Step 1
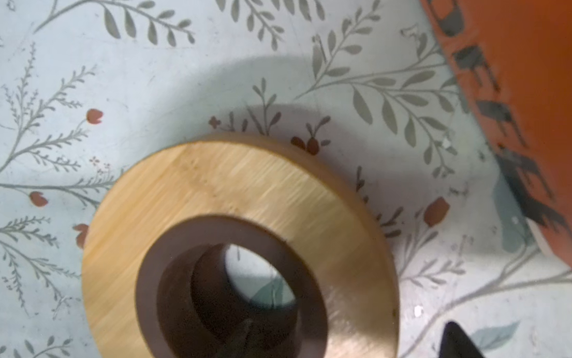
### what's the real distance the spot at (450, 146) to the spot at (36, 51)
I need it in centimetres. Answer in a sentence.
A string stretched from the spot at (450, 146) to the spot at (36, 51) would measure 15.2 centimeters.

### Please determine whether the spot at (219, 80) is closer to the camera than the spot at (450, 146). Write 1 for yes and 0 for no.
0

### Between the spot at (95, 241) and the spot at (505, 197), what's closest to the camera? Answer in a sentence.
Of the spot at (95, 241) and the spot at (505, 197), the one in front from the camera's view is the spot at (505, 197).

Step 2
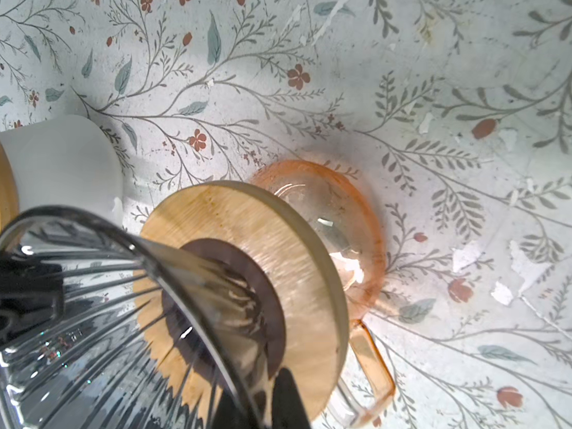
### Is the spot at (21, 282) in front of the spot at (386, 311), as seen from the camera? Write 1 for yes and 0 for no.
1

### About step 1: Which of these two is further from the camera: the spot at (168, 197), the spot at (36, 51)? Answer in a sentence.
Checking the spot at (168, 197) against the spot at (36, 51), the farther from the camera turns out to be the spot at (36, 51).

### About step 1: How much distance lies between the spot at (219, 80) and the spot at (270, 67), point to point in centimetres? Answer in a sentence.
The spot at (219, 80) and the spot at (270, 67) sit about 1.9 centimeters from each other.

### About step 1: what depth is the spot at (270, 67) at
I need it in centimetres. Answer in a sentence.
The distance from the camera to the spot at (270, 67) is 11.5 centimeters.

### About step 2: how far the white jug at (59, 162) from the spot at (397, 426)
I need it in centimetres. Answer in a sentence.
The segment joining the white jug at (59, 162) and the spot at (397, 426) has a length of 28.3 centimeters.

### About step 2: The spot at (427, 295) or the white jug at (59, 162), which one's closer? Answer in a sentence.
Comparing the white jug at (59, 162) with the spot at (427, 295), the nearer to the camera is the spot at (427, 295).

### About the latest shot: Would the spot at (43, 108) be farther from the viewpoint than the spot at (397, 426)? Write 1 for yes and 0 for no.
1

